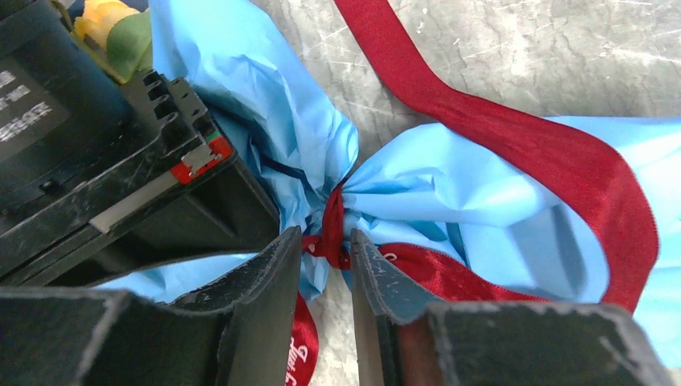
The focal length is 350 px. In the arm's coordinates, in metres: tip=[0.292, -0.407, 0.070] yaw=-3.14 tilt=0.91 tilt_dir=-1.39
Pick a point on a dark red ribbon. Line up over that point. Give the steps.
Dark red ribbon: pixel (568, 160)
Spot straight below the gripper: (332, 233)
Gap right in the image ~ 0.093 m
Gap up in the image ~ 0.032 m
Image right, in the arm's axes = (cos(yaw), sin(yaw)) = (cos(-3.14), sin(-3.14)) = (-1.000, -0.002)
Image up, in the arm's axes = (-sin(yaw), cos(yaw)) = (0.002, -1.000)
Move = gap right * image right + gap up * image up = 0.093 * (-1.000, -0.002) + 0.032 * (0.002, -1.000) = (-0.093, -0.032) m
Goal = tip + move = (0.292, -0.407) + (-0.093, -0.032) = (0.199, -0.439) m
Length of the move = sqrt((-0.093)**2 + (-0.032)**2) = 0.098 m
Lined up already (within 0.02 m)? 0.098 >= 0.02, so no
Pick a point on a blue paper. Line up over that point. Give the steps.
Blue paper: pixel (436, 196)
Spot straight below the gripper: (332, 233)
Gap right in the image ~ 0.046 m
Gap up in the image ~ 0.018 m
Image right, in the arm's axes = (cos(yaw), sin(yaw)) = (cos(-3.14), sin(-3.14)) = (-1.000, -0.002)
Image up, in the arm's axes = (-sin(yaw), cos(yaw)) = (0.002, -1.000)
Move = gap right * image right + gap up * image up = 0.046 * (-1.000, -0.002) + 0.018 * (0.002, -1.000) = (-0.046, -0.018) m
Goal = tip + move = (0.292, -0.407) + (-0.046, -0.018) = (0.246, -0.425) m
Length of the move = sqrt((-0.046)**2 + (-0.018)**2) = 0.049 m
Lined up already (within 0.02 m)? 0.049 >= 0.02, so no
